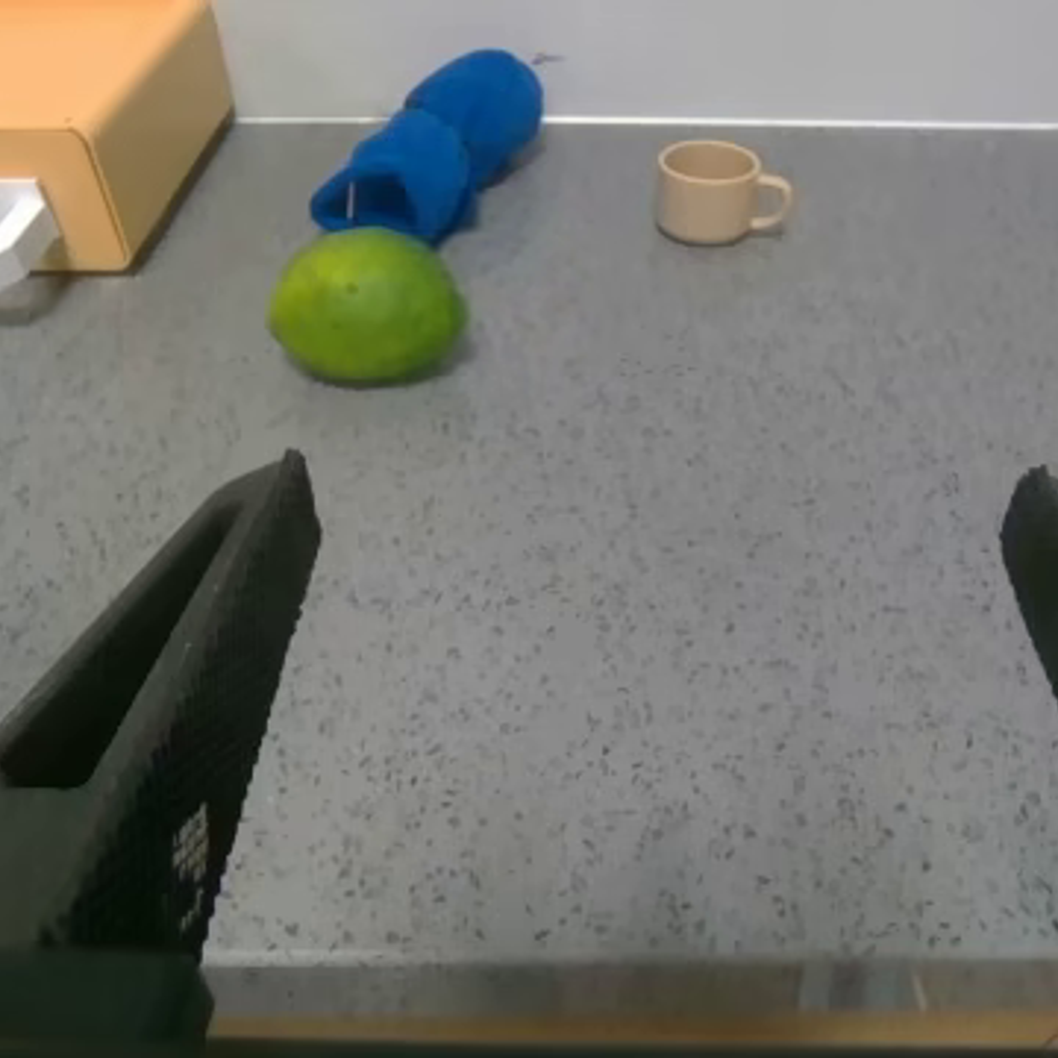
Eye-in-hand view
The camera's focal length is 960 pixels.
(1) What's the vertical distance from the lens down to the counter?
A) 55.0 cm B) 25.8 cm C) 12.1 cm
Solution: B
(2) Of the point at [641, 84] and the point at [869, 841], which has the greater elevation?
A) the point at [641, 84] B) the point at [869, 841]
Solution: A
